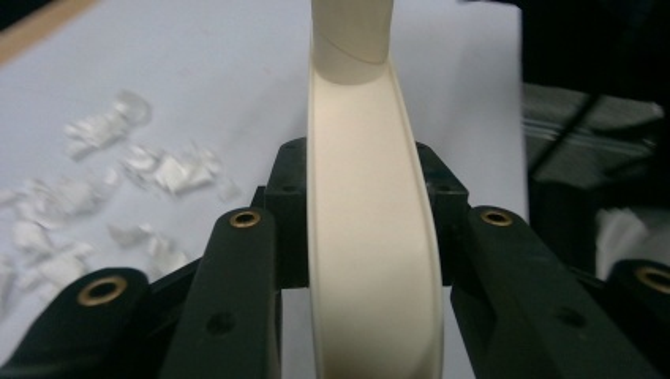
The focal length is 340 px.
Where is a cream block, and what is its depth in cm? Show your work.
Location: (372, 261)
Endpoints: (307, 192), (425, 187)
Size in the image = sqrt((425 - 307)^2 + (192 - 187)^2) = 118 px
Real size ≈ 2.7 cm
Depth = focal length * real size / size in the image = 340 * 2.7 / 118 = 7.8 cm
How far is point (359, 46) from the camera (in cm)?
9.6
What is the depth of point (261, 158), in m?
0.264
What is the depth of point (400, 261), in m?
0.071
